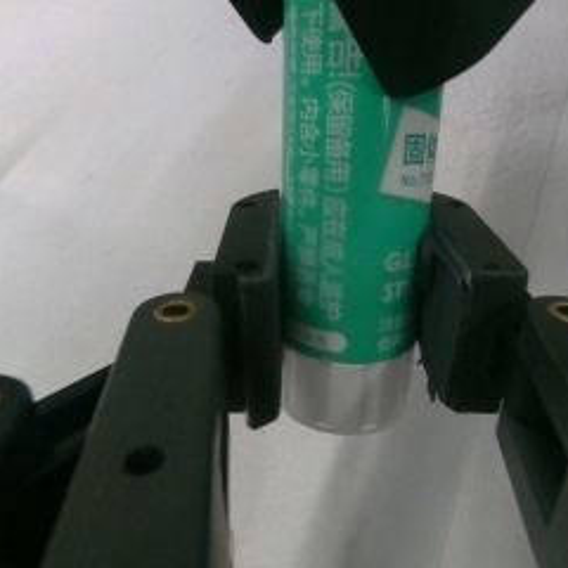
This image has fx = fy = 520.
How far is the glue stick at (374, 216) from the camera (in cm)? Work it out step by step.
True span ≈ 2.7 cm
Endpoints: (282, 215), (426, 217)
Span in the image = sqrt((426 - 282)^2 + (217 - 215)^2) = 144 px
Depth = focal length * true span / span in the image = 520 * 2.7 / 144 = 9.8 cm
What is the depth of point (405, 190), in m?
0.090
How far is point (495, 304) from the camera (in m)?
0.083
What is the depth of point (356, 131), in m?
0.085
